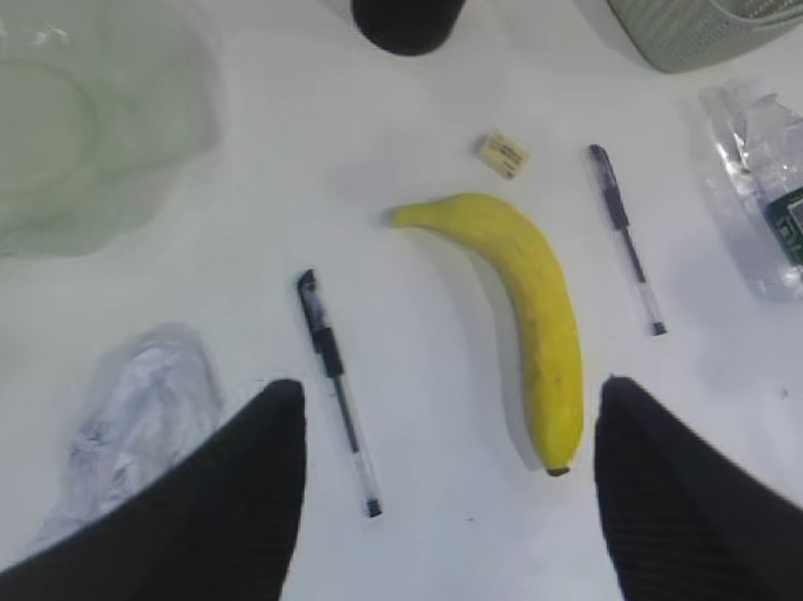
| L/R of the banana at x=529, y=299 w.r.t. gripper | right |
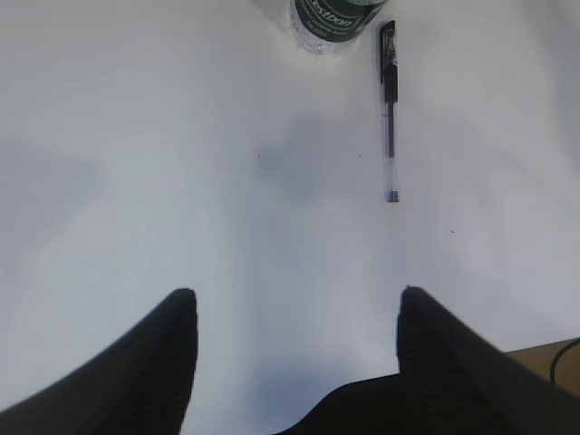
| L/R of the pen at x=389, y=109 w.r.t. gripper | right |
